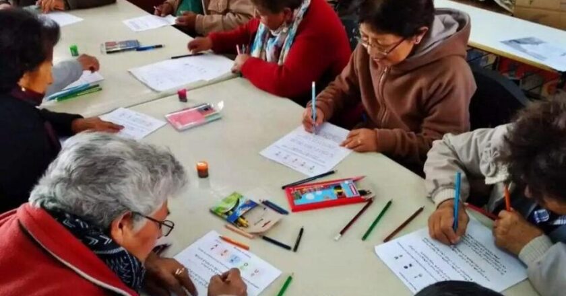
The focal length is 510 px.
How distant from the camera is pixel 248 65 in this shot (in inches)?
82.0

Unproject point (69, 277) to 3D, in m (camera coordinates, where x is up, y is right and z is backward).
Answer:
(-0.22, -0.36, -0.86)

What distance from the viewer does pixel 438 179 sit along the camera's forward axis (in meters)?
1.37

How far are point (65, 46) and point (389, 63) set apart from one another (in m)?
1.57

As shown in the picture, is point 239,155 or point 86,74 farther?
point 86,74

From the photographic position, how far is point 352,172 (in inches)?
59.5

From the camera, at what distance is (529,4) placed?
330cm

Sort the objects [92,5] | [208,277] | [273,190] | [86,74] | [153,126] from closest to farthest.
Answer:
[208,277], [273,190], [153,126], [86,74], [92,5]

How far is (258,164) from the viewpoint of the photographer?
1552 mm

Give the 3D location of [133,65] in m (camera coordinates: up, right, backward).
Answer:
(0.36, -0.66, -2.25)

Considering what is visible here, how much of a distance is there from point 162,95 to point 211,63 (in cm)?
37

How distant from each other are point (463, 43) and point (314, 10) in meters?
0.63

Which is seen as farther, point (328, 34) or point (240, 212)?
point (328, 34)

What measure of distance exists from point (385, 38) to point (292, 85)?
492 mm

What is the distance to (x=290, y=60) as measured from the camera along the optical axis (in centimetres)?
203

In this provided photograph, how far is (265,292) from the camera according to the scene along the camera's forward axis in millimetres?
1112

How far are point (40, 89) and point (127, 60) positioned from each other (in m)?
0.74

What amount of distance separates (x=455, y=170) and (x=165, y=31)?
69.4 inches

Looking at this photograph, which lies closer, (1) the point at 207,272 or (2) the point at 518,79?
(1) the point at 207,272

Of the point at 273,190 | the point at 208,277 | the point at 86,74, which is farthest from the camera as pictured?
the point at 86,74

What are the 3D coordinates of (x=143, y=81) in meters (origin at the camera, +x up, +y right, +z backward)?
(0.27, -0.57, -2.09)

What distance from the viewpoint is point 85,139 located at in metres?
0.97

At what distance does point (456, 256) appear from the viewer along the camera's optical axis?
1191 mm
